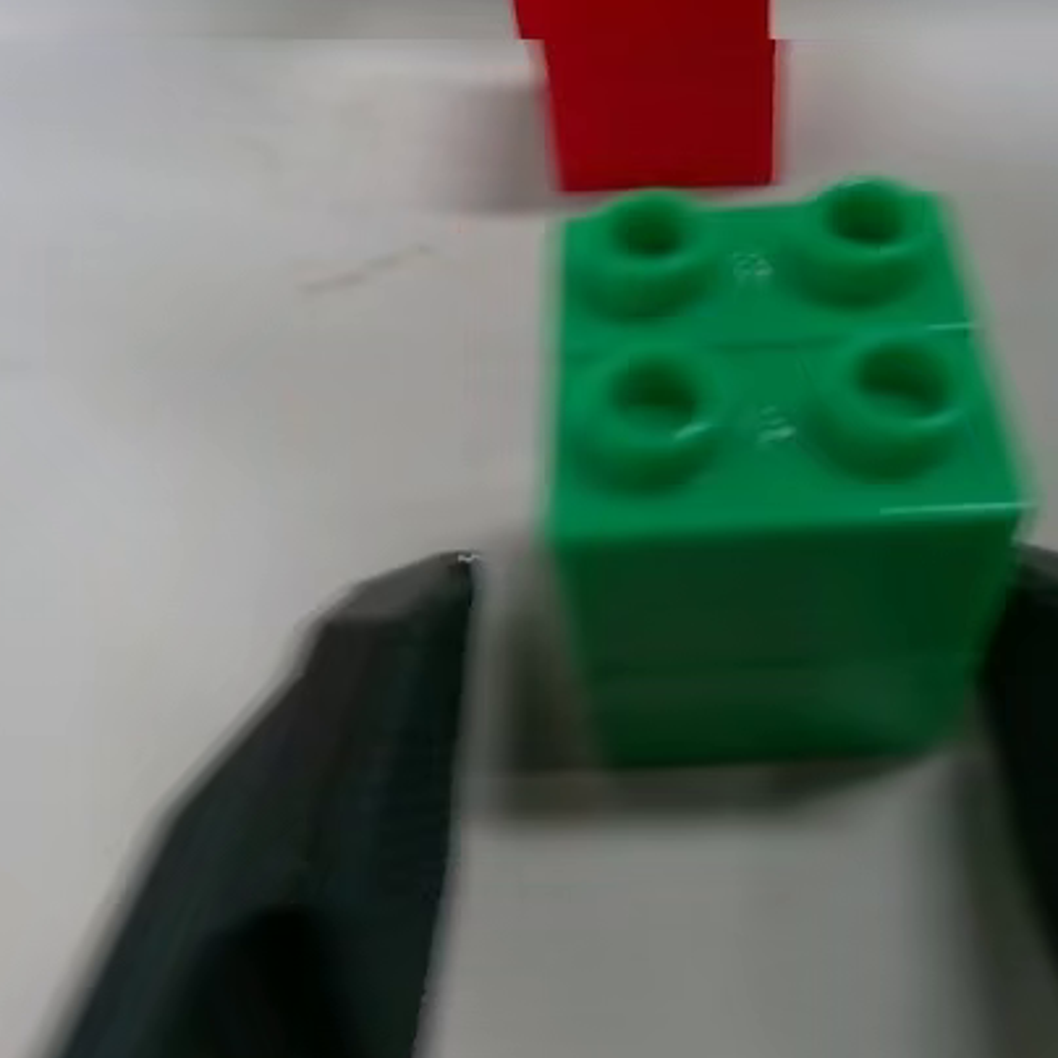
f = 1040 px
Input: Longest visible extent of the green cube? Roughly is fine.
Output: 5 centimeters.
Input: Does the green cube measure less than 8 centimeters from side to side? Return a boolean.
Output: True
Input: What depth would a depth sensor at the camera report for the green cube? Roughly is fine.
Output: 7 centimeters.
